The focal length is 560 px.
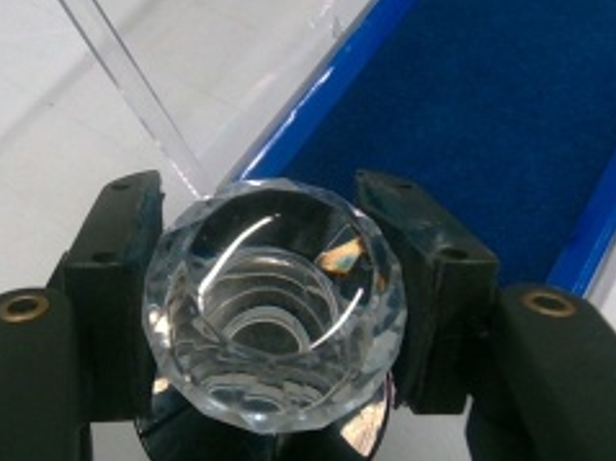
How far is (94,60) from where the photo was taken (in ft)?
0.59

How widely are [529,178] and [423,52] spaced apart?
4.6 centimetres

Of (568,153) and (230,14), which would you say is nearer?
(568,153)

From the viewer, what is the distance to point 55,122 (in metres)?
0.17

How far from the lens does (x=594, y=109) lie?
157mm

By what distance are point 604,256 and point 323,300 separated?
3.07 inches

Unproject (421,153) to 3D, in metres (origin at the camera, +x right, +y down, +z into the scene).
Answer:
(0.028, -0.019, 0.148)

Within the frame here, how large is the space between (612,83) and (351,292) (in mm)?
110

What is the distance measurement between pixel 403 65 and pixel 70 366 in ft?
0.42

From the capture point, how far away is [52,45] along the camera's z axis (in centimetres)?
18.3

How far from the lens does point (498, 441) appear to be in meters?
0.08

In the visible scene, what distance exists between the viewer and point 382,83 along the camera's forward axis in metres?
0.16

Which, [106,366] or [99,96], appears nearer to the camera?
[106,366]

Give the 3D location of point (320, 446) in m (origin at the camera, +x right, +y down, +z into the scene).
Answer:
(0.003, 0.048, 0.123)

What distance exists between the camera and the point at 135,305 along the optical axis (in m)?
0.08

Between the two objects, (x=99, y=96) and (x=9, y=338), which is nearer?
(x=9, y=338)

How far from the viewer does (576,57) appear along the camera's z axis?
0.17 m
